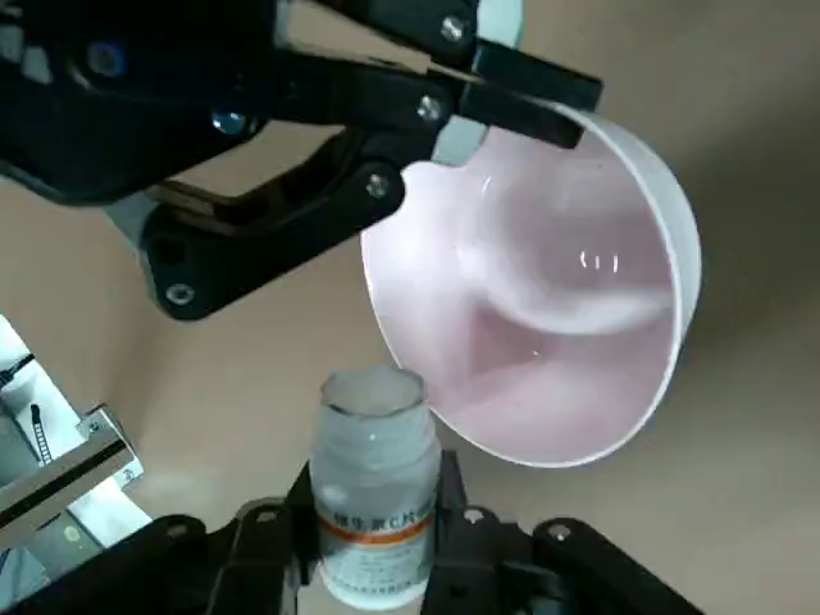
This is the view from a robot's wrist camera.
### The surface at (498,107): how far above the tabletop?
268 millimetres.

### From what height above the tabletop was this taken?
390 millimetres.

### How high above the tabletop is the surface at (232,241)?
294 millimetres.

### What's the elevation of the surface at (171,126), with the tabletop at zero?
304 millimetres.

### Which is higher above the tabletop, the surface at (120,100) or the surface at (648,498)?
The surface at (120,100).

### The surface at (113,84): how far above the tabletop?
311 millimetres.

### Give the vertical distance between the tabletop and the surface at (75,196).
310 millimetres.

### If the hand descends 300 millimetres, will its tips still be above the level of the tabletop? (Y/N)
N.

